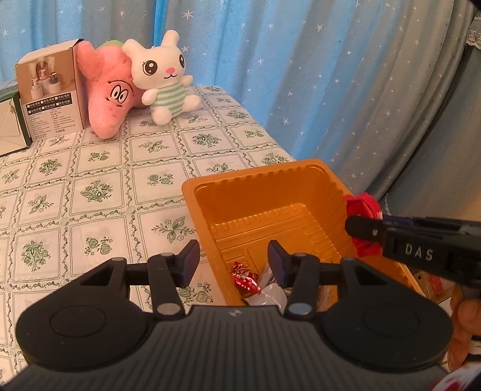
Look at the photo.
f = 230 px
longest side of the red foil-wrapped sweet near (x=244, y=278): 1.3 in.
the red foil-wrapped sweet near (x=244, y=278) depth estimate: 8.4 in.
